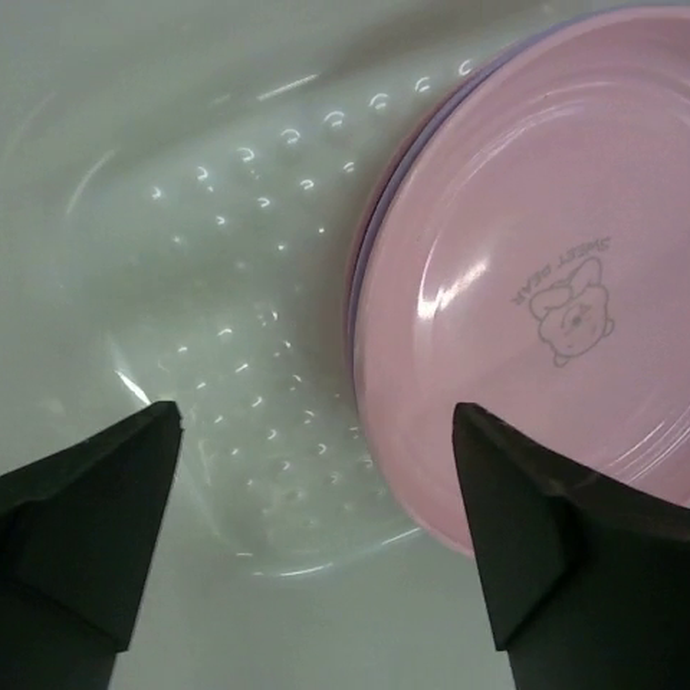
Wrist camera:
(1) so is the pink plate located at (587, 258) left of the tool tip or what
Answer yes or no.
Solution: no
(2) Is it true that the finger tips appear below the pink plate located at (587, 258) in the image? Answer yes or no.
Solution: yes
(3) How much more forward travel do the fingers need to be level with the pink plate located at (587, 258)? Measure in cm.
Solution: approximately 9.1 centimetres
